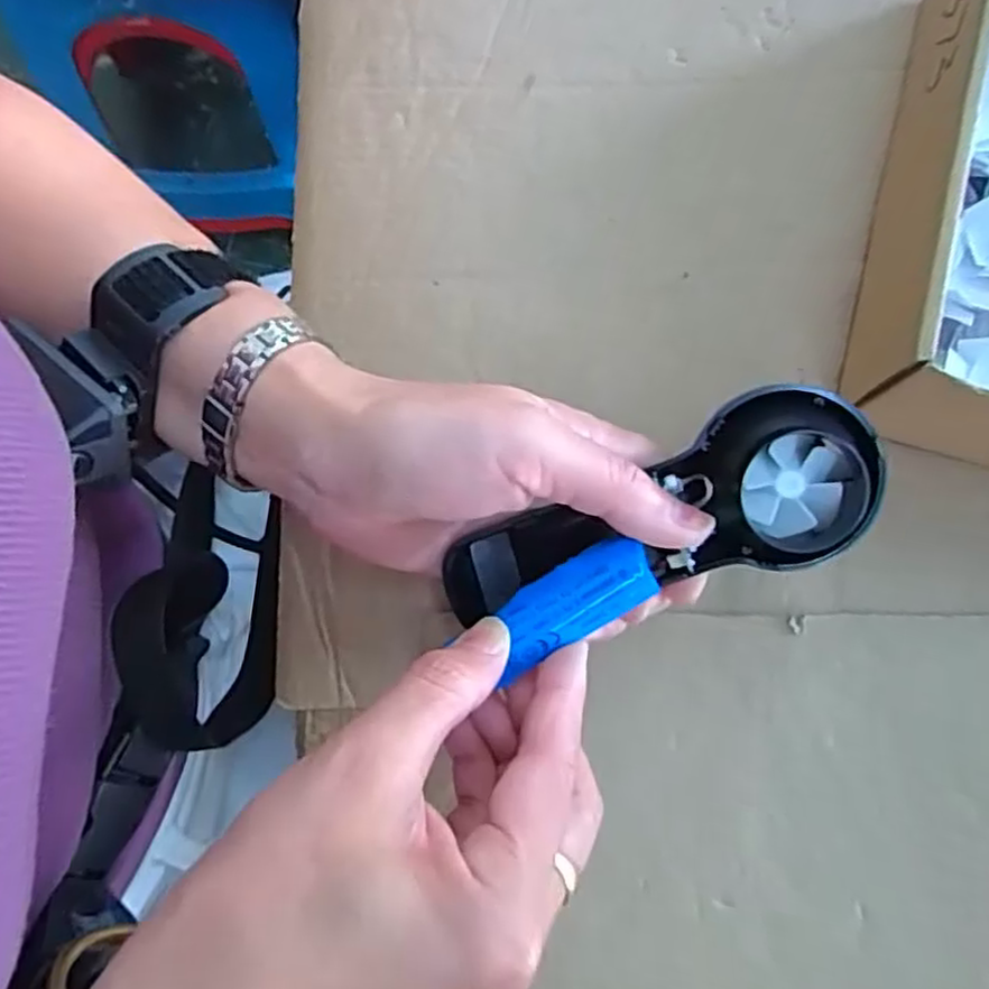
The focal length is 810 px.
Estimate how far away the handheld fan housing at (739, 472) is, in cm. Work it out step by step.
Edge pixels: (444, 553), (885, 478)
True span ≈ 15.4 cm
Apparent span = √((885 − 444)² + (553 − 478)²) = 447 px
Distance from the camera = focal length × true span / apparent span = 810 × 15.4 / 447 = 27.9 cm
